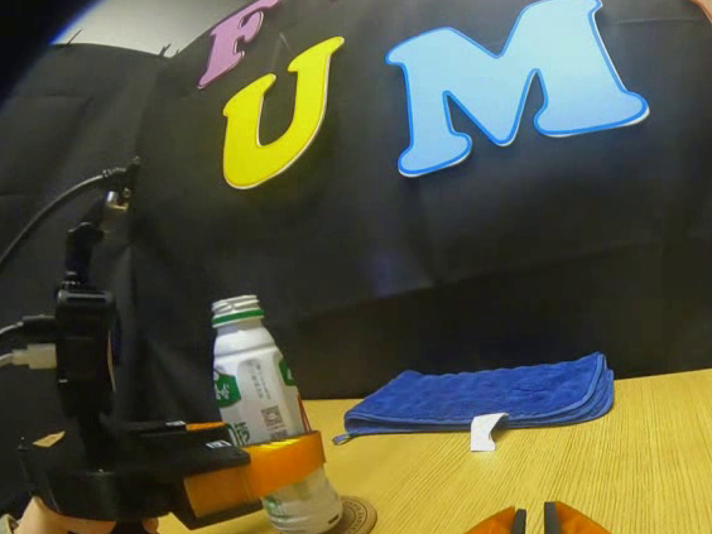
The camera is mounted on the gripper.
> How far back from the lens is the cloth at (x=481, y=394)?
408 millimetres
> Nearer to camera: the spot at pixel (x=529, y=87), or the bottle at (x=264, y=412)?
The bottle at (x=264, y=412)
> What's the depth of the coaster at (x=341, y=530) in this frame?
219 millimetres
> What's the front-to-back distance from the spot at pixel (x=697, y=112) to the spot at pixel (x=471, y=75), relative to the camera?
171 millimetres
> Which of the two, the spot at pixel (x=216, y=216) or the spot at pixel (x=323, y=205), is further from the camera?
The spot at pixel (x=216, y=216)
